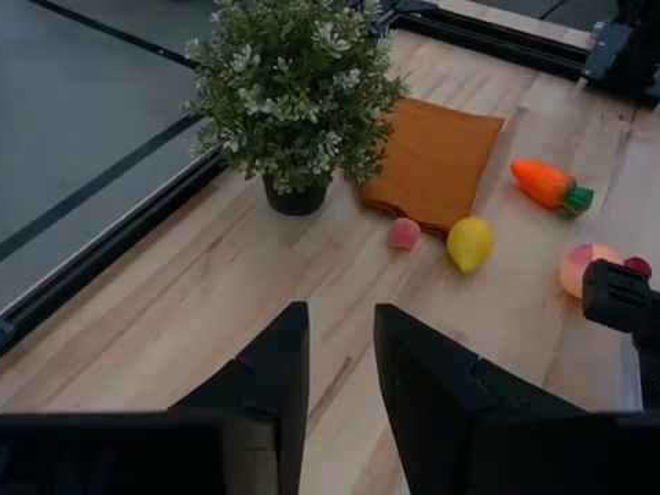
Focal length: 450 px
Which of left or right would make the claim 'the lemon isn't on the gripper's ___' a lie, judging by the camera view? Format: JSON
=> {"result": "right"}
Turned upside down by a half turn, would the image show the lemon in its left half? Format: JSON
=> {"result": "yes"}
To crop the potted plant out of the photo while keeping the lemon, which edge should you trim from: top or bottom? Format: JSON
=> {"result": "top"}
